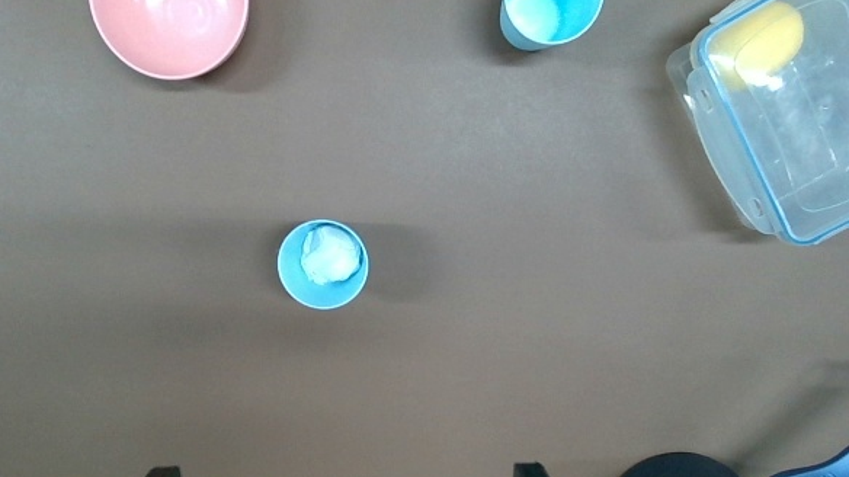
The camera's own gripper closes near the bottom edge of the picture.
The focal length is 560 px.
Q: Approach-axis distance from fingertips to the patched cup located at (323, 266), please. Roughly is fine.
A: Roughly 39 cm
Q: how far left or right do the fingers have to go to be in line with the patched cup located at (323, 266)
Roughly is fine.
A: Left 5 cm
